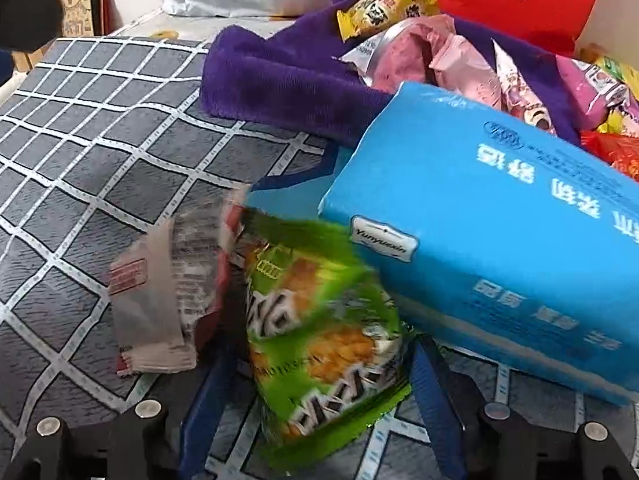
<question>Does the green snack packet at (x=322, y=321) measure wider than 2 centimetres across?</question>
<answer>yes</answer>
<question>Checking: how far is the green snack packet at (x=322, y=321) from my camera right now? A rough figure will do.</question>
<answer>Estimated at 9 centimetres.</answer>
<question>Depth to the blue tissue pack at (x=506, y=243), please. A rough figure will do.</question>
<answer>The camera is 9 centimetres from the blue tissue pack at (x=506, y=243).</answer>
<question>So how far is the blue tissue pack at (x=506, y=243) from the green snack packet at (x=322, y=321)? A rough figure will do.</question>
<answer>Looks like 6 centimetres.</answer>
